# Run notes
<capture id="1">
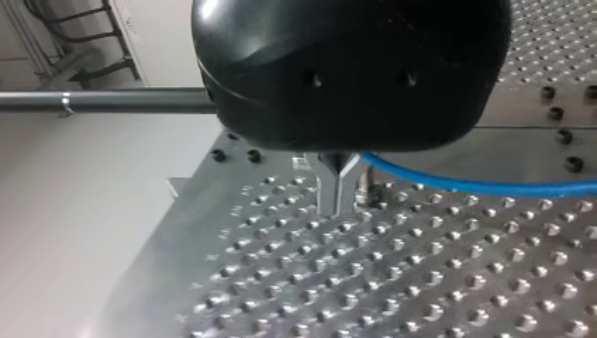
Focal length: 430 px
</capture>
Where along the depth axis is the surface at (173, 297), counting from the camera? Around 23.2 centimeters.
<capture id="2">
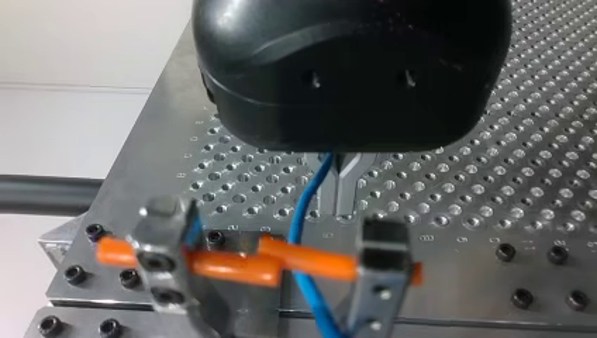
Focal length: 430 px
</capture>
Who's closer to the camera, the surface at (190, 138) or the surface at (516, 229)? The surface at (516, 229) is nearer the lens.
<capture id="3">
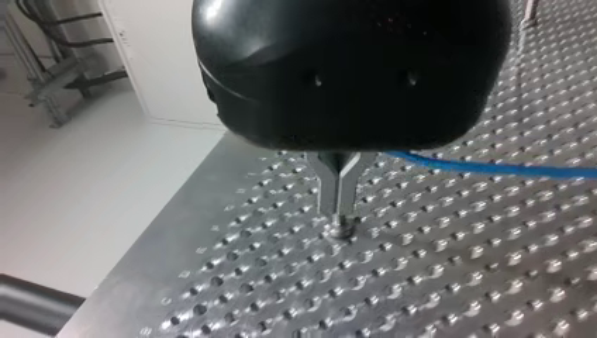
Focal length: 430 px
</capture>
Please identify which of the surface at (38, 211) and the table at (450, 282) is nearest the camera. the table at (450, 282)
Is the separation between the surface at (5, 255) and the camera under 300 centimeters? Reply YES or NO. YES
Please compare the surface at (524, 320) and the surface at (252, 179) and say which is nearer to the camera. The surface at (524, 320) is in front.
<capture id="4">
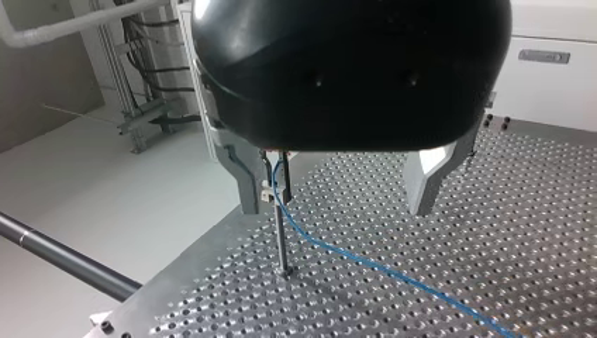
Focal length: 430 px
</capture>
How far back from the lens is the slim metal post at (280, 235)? That's 46.9 centimeters.
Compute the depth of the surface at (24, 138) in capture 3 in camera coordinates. Around 185.4 centimeters.
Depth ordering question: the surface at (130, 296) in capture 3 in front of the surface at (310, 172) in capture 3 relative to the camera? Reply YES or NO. YES
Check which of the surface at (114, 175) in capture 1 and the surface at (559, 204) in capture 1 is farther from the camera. The surface at (114, 175) in capture 1, by depth.
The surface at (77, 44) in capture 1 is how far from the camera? Roughly 202.3 centimeters from the viewpoint.
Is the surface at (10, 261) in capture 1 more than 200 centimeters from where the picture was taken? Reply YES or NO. NO
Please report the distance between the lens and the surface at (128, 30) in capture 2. I'd say 141.3 centimeters.
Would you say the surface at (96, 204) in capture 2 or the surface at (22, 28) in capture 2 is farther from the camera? The more distant is the surface at (22, 28) in capture 2.
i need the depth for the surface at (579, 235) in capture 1 Maybe 22.6 centimeters.
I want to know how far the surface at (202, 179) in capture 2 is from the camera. It's 29.3 centimeters away.
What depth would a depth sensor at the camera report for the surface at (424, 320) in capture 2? It's 22.4 centimeters away.
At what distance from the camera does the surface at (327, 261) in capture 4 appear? It's 51.0 centimeters away.
